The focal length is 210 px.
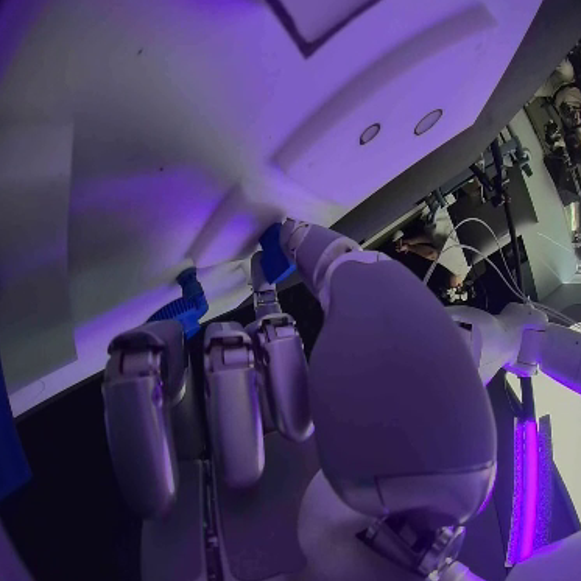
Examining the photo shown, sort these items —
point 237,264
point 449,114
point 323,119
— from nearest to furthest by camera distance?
point 323,119 < point 449,114 < point 237,264

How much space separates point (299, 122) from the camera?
0.075 m

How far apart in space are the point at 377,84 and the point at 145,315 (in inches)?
7.37

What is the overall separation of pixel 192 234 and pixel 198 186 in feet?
0.102

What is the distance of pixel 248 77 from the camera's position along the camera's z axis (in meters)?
0.048

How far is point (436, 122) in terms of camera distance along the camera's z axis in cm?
10.0

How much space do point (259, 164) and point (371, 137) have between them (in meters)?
0.059

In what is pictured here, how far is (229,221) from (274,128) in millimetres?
45

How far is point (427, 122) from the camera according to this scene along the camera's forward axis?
0.096 meters

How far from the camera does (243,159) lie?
0.078 m

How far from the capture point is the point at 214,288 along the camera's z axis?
19.8 centimetres

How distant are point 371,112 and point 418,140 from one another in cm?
7.1

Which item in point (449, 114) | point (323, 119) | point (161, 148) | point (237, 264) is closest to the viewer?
point (161, 148)

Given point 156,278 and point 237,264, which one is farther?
point 237,264

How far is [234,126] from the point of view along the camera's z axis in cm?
6.2

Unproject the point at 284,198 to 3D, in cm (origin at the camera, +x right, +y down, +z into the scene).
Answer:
(-0.4, -4.2, 11.7)

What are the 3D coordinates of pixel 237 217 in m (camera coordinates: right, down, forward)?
(-0.027, -0.030, 0.104)

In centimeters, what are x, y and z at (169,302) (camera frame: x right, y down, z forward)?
(-10.0, 0.7, 15.8)

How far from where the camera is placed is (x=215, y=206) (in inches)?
3.70

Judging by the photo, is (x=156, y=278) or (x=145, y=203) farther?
(x=156, y=278)

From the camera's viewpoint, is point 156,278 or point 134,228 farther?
point 156,278

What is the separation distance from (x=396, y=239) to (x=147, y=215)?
215.2 cm

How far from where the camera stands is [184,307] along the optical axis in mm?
163
